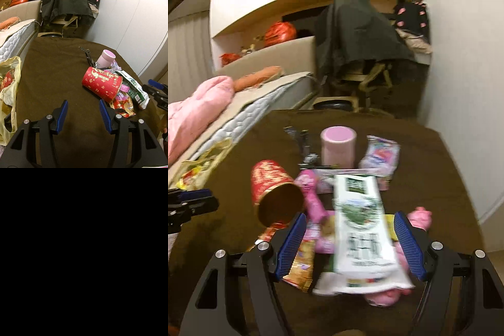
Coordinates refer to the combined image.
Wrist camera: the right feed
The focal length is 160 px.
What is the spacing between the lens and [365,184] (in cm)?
19.9

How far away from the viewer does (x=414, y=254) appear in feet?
0.223

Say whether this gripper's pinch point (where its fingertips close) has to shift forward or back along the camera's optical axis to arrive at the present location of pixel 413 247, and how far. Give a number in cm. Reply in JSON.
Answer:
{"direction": "back", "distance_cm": 5.6}

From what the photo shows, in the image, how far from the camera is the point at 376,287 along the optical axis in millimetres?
105

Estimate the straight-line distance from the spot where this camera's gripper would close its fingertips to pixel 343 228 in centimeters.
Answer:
2.2

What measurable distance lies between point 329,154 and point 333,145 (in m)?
0.020

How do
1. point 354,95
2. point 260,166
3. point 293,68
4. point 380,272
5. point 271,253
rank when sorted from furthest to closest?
point 354,95 → point 293,68 → point 260,166 → point 380,272 → point 271,253

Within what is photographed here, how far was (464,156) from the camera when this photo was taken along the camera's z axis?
503 millimetres

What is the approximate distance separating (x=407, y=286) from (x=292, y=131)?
0.282 metres

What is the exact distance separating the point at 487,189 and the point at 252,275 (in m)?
0.575

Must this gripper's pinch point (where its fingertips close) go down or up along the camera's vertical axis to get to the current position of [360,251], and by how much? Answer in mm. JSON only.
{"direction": "down", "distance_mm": 31}

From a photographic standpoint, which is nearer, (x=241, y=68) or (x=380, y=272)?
(x=380, y=272)

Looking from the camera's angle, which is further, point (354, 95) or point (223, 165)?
point (354, 95)

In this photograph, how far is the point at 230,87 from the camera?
2.986 ft

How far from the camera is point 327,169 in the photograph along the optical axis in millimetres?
245

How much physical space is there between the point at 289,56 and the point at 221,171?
1275mm

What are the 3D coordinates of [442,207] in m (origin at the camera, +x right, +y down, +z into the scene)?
(0.167, 0.062, 0.208)

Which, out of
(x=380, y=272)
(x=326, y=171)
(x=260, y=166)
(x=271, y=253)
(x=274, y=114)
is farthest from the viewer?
(x=274, y=114)

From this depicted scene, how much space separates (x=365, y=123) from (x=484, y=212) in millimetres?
459

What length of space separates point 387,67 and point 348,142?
91.7 cm

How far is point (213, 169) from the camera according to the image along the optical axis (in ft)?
0.931

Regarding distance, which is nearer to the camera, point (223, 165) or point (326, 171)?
point (326, 171)

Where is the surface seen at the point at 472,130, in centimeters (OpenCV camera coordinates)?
(52.0, -15.5, 43.7)

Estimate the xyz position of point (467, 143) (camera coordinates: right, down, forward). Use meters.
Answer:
(0.527, -0.107, 0.482)

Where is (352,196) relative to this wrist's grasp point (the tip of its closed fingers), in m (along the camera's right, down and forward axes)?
(0.005, -0.010, 0.051)

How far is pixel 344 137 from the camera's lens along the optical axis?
0.233 m

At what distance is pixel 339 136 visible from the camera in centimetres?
23.5
